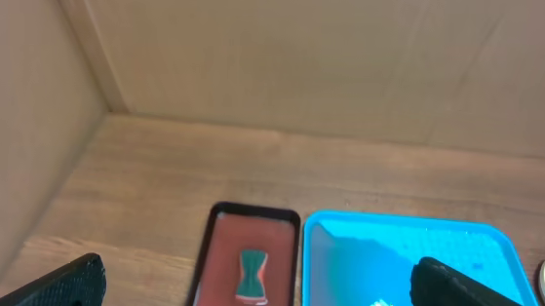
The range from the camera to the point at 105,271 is 23.8 in.
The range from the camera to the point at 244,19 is 25.7 in.
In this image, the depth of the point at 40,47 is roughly 25.6 in.
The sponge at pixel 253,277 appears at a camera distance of 22.7 in.
